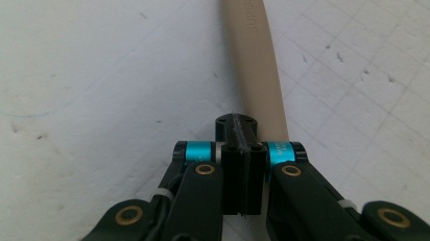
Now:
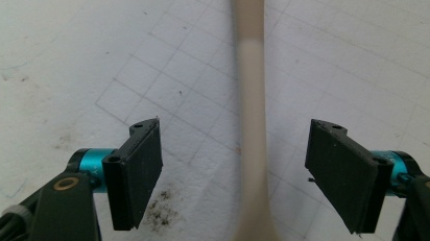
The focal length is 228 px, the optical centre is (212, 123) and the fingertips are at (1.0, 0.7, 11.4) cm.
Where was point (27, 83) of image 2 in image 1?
[44, 144]
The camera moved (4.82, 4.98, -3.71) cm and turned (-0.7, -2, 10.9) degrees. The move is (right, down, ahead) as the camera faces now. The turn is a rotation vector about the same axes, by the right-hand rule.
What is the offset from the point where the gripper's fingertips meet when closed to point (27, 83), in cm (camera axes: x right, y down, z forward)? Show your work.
In image 1: (44, 144)
Lens distortion: small
Corrected for the turn = (44, 144) rotated by (0.7, 2, -10.9) degrees = (63, 171)
Disparity in y = 171 − 83 = 88 px
Pixels from centre = 171 − 123 = 48 px
Depth = (focal length × move down − pixels from centre × move ahead) ÷ disparity = (228 × 4.98 − 48 × (-3.71)) ÷ 88 = (1135.44 − (-178.08)) ÷ 88 = 1313.52 ÷ 88 = 14.9 cm
Right of the camera = (x − centre x) × depth ÷ focal length = (27 − 212) × 14.9 ÷ 228 = -12.1 cm
Down from the camera = (y − centre y) × depth ÷ focal length = (83 − 123) × 14.9 ÷ 228 = -2.6 cm
Offset = (right, down, depth) − fingertips = (-12.1, -2.6, 14.9) − (1.0, 0.7, 11.4) = (-13.1, -3.3, 3.5) cm
Between the fingers? no
